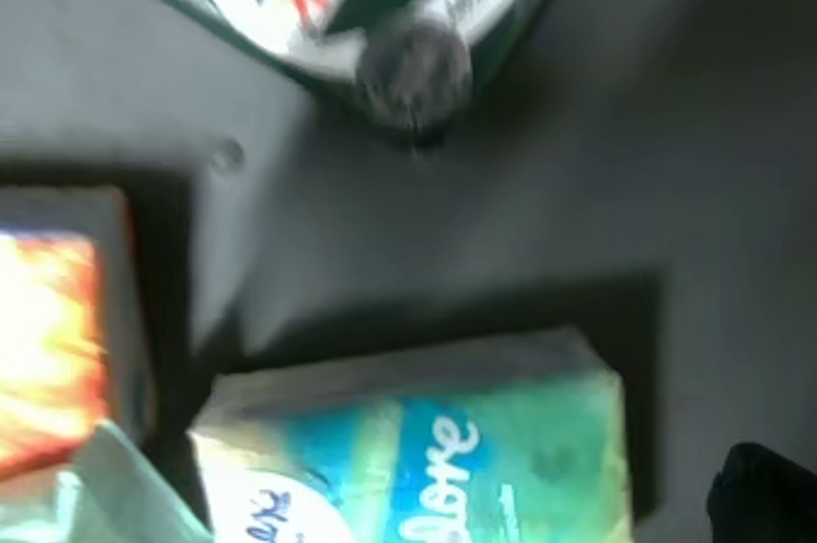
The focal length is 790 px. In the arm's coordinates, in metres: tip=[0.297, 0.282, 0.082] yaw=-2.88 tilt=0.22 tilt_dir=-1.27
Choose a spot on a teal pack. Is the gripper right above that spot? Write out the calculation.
Teal pack: pixel (415, 473)
Where the gripper would land: (332, 304)
Error right in the picture ~ 0.014 m
Error up in the picture ~ -0.019 m
Picture right, in the arm's axes = (cos(yaw), sin(yaw)) = (cos(-2.88), sin(-2.88)) = (-0.966, -0.259)
Picture up, in the arm's axes = (-sin(yaw), cos(yaw)) = (0.259, -0.966)
Move = error right * picture right + error up * picture up = 0.014 * (-0.966, -0.259) + (-0.019) * (0.259, -0.966) = (-0.018, 0.015) m
Target = tip + move = (0.297, 0.282) + (-0.018, 0.015) = (0.279, 0.297) m
Length of the move = sqrt((-0.018)**2 + 0.015**2) = 0.023 m
Lined up (within 0.02 m)? 0.023 >= 0.02, so no
